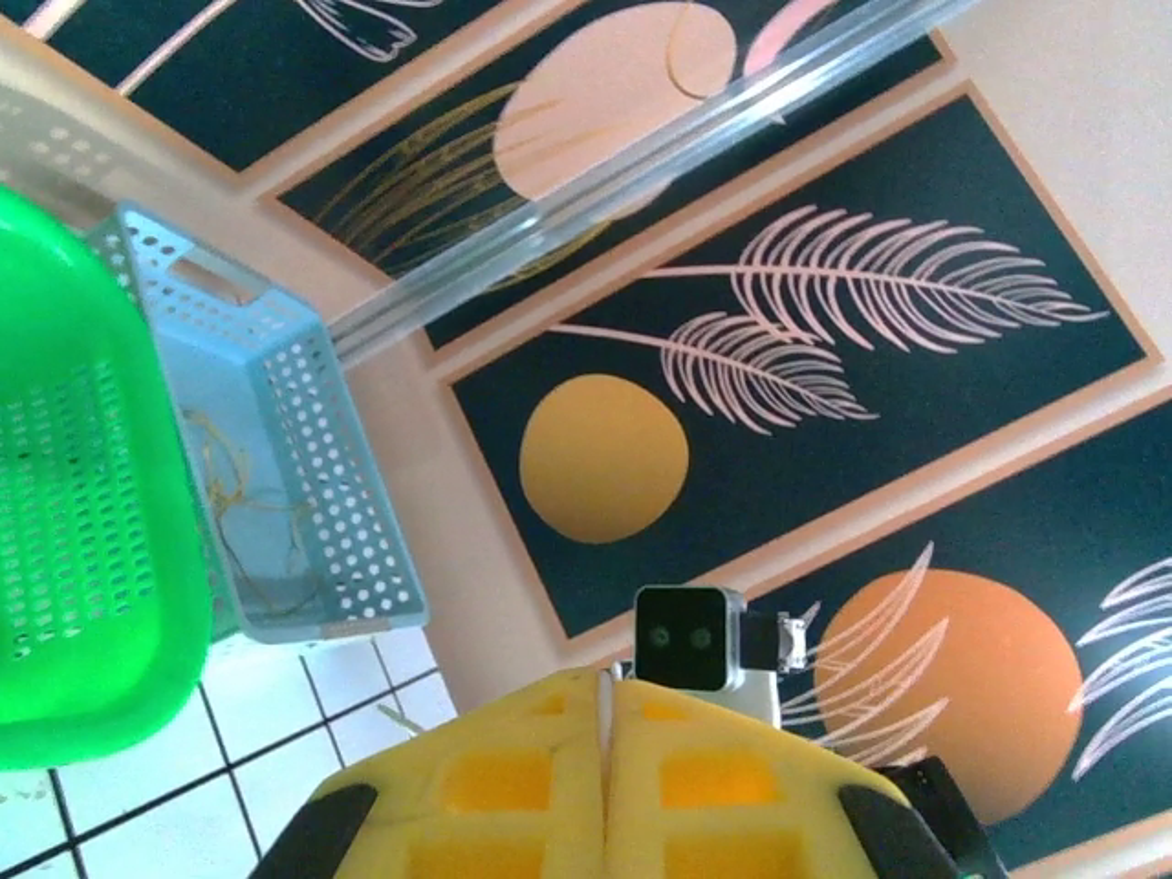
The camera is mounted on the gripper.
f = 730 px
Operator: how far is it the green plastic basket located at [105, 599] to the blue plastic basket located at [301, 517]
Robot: 0.271 m
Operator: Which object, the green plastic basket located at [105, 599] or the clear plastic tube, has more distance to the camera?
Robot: The clear plastic tube
